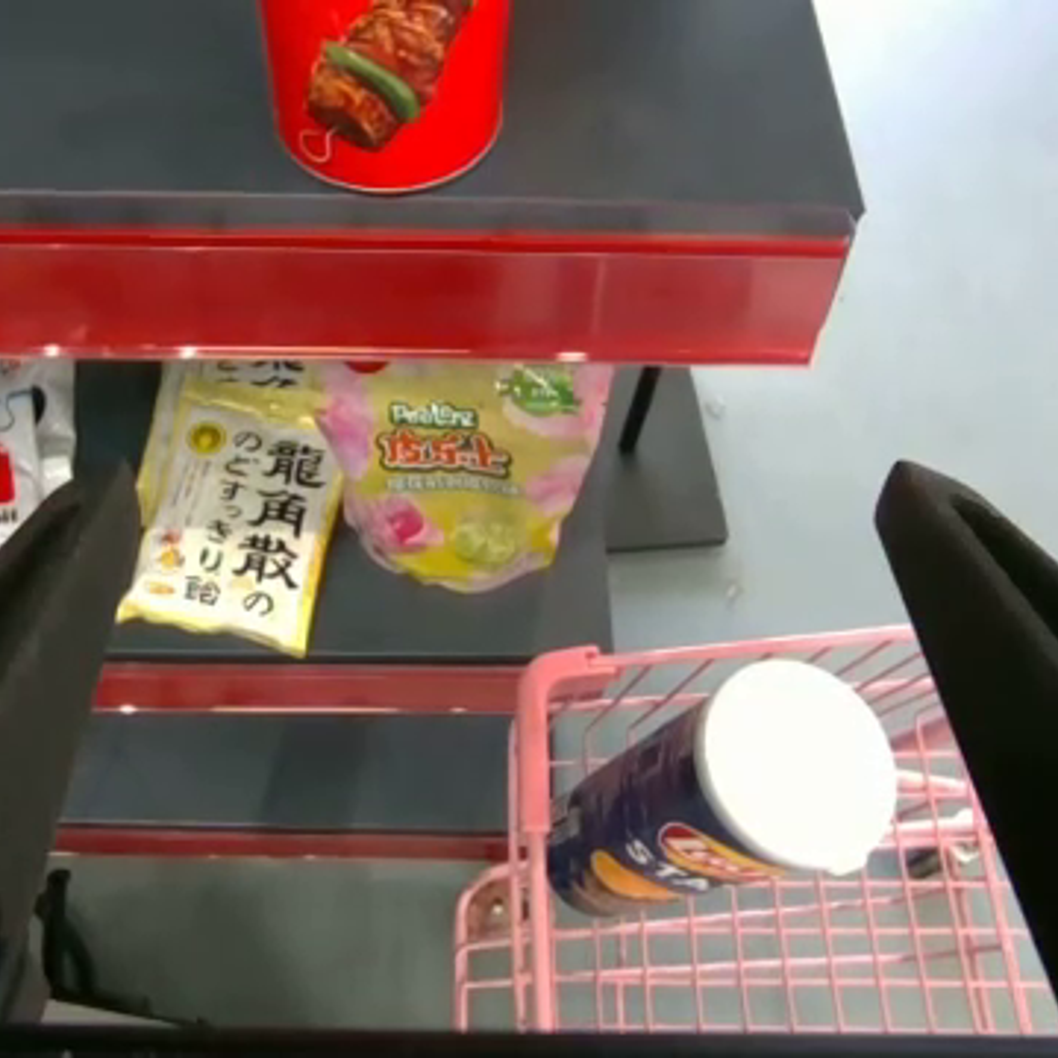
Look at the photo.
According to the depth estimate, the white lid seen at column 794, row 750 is 31.4 cm from the camera.
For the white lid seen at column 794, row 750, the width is 6.5 cm.
